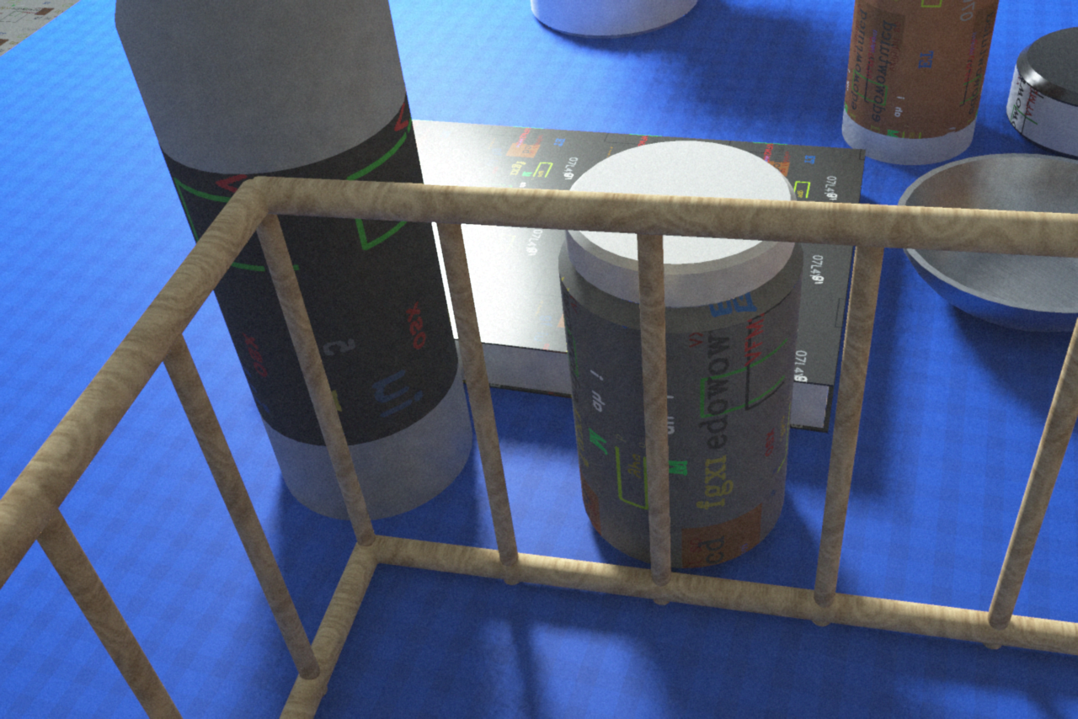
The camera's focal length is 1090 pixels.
The camera sees the jar at (706,359) at a depth of 30 cm.
Between the point at (145,685) and the point at (574,132), the one that comes first in depth is the point at (145,685).
From the camera's viewpoint, the closer of the point at (173,45) and the point at (979,210) is the point at (979,210).
The camera's distance to the point at (1011,574) comes out to 31 cm.
